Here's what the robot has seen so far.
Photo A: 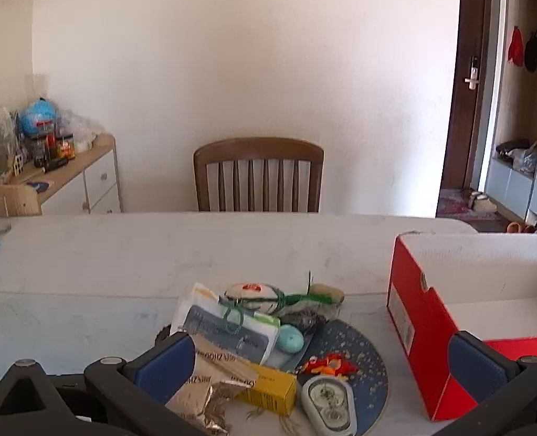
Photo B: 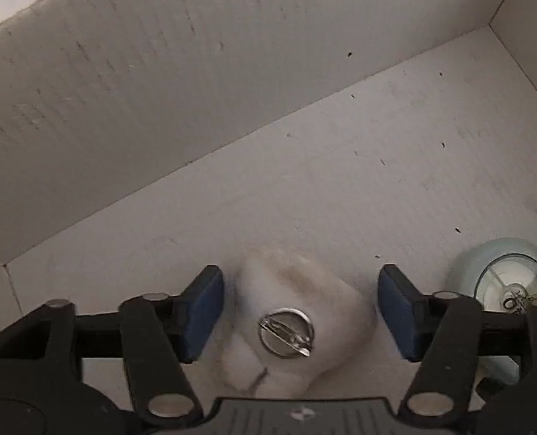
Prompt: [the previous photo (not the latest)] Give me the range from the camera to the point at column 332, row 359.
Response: 40.6 centimetres

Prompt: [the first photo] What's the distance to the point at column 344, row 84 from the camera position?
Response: 135.2 centimetres

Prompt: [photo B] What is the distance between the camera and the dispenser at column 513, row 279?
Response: 15.5 centimetres

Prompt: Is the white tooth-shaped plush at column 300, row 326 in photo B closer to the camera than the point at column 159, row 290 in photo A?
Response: yes

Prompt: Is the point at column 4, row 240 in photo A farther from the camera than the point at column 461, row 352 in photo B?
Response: yes

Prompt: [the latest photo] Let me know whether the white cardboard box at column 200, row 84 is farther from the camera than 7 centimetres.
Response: yes

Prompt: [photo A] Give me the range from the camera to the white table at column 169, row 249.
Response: 67.3 centimetres

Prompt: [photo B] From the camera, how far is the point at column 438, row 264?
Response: 17.3 centimetres

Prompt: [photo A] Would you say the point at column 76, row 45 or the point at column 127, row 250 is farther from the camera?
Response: the point at column 76, row 45

